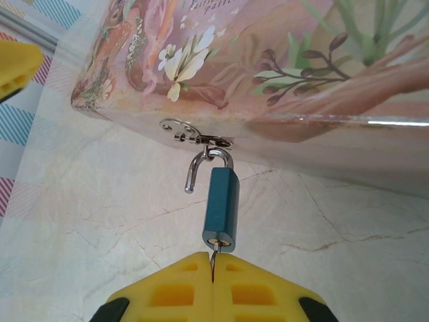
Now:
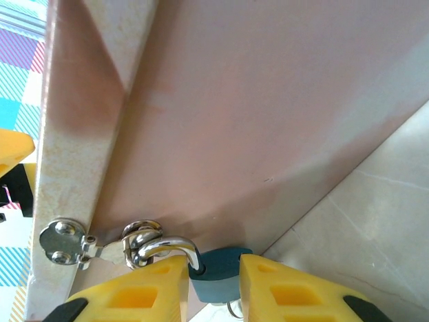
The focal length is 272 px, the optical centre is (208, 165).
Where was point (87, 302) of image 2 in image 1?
on the gripper
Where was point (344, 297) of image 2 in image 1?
on the gripper
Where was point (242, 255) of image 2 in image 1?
on the gripper
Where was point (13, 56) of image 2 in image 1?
out of view
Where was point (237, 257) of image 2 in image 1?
on the gripper
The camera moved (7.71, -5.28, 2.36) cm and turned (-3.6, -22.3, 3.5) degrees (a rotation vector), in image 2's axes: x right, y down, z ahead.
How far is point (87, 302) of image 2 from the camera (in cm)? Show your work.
In image 1: it moves with the camera, so can't triangulate
Depth ≈ 6.3 cm
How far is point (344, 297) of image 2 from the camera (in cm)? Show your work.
In image 1: it moves with the camera, so can't triangulate
Depth ≈ 6.3 cm
